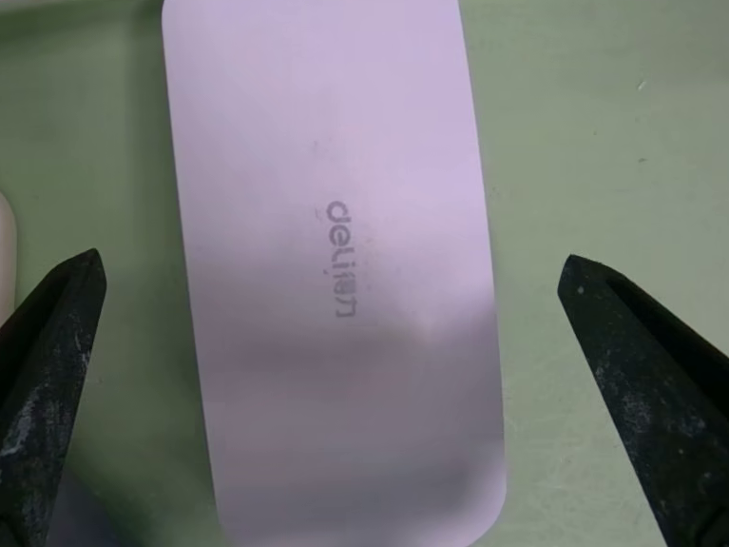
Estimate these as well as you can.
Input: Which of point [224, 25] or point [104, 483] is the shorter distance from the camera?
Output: point [224, 25]
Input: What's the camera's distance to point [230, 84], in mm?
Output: 119
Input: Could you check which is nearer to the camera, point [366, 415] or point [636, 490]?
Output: point [366, 415]
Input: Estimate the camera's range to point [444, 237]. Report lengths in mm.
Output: 124
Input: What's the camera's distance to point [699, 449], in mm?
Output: 87
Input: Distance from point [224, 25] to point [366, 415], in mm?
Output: 82
